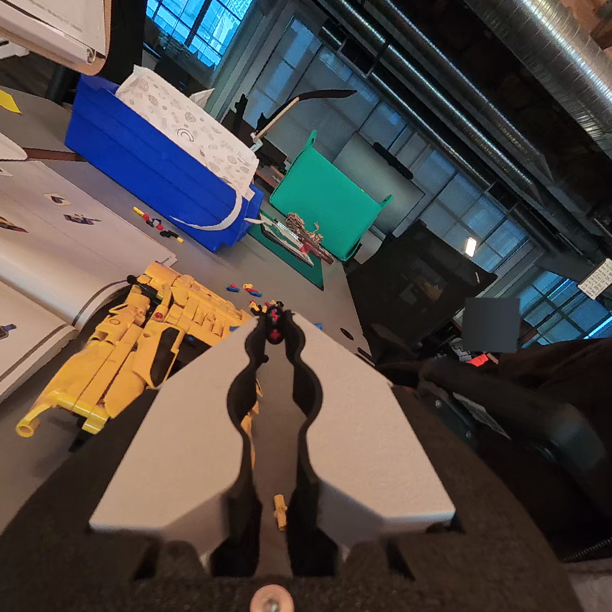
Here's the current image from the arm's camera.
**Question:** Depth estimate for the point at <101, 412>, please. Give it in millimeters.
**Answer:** Looks like 163 mm.

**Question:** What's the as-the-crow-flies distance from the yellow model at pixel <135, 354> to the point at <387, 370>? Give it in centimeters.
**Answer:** roughly 22.8 cm

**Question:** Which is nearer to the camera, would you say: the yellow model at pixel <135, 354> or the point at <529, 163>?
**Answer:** Going with the yellow model at pixel <135, 354>.

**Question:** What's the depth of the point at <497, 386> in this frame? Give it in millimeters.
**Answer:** The camera is 234 mm from the point at <497, 386>.

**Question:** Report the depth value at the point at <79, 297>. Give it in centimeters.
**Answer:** 25.7 cm.

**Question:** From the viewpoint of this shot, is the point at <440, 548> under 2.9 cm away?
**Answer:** no

